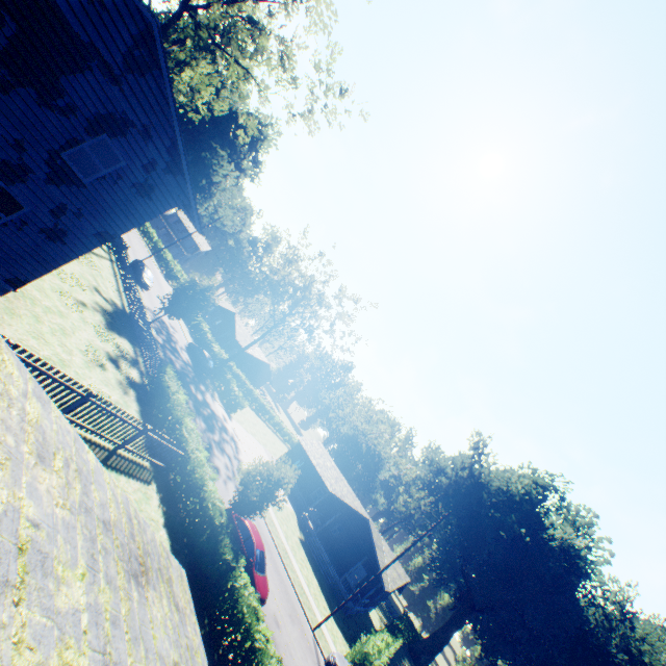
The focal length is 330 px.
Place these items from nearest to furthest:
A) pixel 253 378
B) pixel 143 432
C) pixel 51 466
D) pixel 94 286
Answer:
pixel 51 466, pixel 143 432, pixel 94 286, pixel 253 378

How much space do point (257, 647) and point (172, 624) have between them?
11.5 m

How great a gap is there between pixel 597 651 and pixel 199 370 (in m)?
55.8

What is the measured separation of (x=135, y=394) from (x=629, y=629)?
74.3 meters

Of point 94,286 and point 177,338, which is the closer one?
point 94,286

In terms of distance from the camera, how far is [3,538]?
152cm

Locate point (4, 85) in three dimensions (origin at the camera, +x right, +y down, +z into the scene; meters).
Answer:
(-9.37, -7.06, 9.51)

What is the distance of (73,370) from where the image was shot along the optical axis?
14.9m

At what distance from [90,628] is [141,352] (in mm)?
25509

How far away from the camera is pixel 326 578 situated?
111ft

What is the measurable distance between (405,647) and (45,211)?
232 feet

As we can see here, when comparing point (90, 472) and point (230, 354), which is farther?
point (230, 354)

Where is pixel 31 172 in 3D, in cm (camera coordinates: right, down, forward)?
(-980, -523, 1083)

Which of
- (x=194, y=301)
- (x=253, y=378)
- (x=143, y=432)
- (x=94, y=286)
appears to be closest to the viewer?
(x=143, y=432)

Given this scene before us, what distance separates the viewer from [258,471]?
1856cm

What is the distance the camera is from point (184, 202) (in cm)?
1377

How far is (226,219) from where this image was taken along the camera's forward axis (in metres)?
55.1

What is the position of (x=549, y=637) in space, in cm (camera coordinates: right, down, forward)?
(2956, 4148, 4538)

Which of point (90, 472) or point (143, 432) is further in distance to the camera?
point (143, 432)

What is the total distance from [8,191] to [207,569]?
1554cm

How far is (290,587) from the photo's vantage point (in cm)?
2320

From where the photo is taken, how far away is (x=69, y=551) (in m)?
2.06

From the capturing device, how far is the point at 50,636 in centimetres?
160
